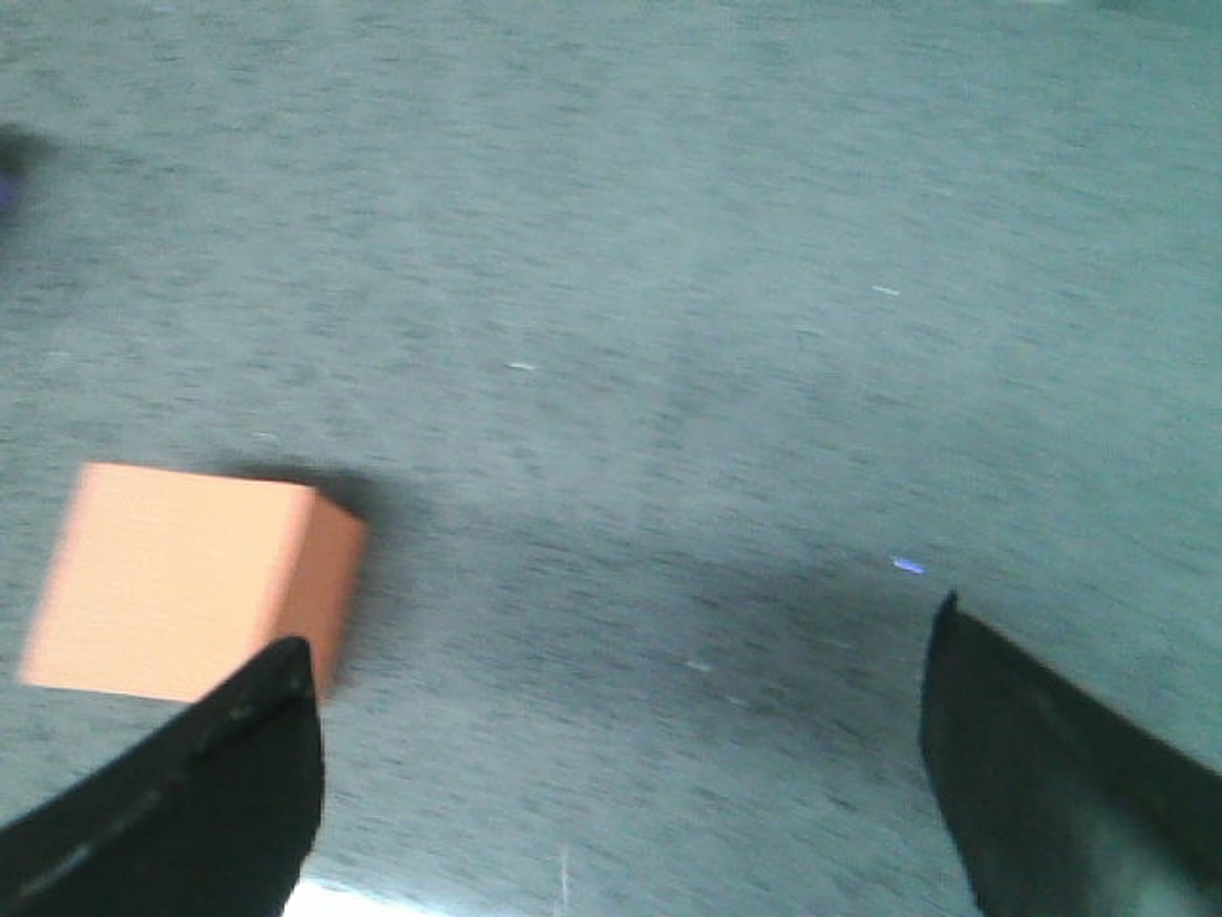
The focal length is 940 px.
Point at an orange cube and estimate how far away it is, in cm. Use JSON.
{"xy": [180, 572], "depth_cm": 25.0}
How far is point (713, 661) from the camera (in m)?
0.30
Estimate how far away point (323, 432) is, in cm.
32.4
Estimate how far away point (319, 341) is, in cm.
33.4
